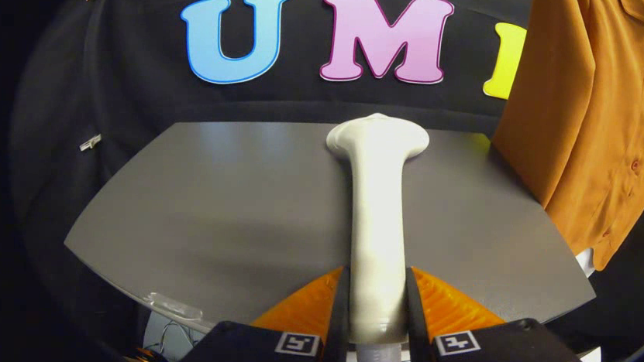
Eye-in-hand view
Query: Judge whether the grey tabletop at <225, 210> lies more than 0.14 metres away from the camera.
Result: yes
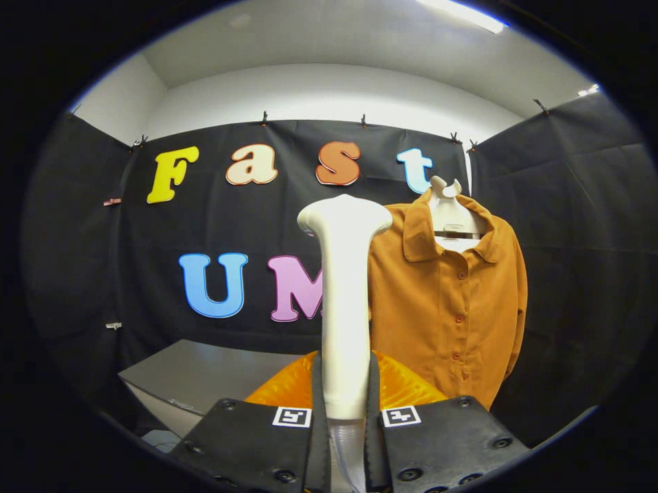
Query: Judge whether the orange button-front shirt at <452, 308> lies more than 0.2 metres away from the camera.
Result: yes
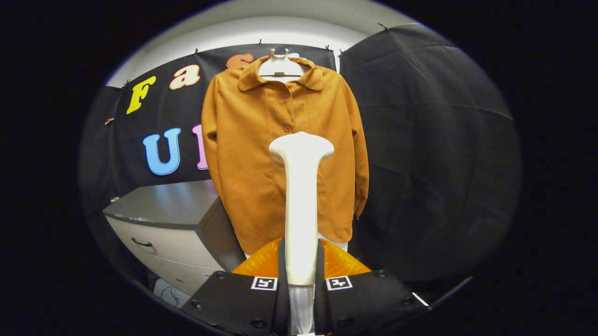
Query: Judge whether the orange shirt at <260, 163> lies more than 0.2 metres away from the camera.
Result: yes
